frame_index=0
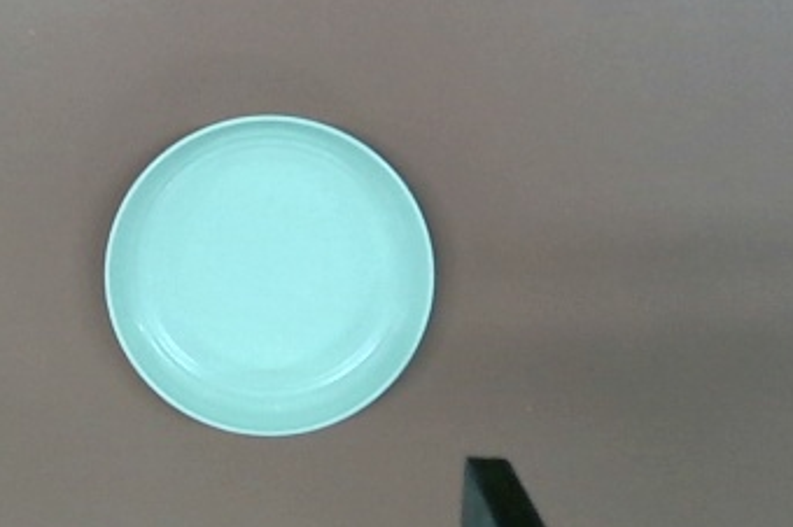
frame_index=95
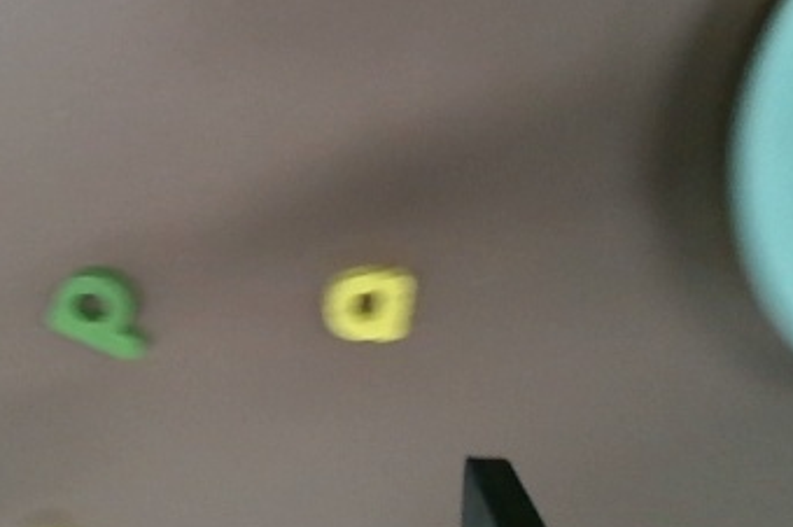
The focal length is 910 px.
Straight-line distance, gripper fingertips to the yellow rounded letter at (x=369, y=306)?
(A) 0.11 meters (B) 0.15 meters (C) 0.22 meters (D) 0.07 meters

B

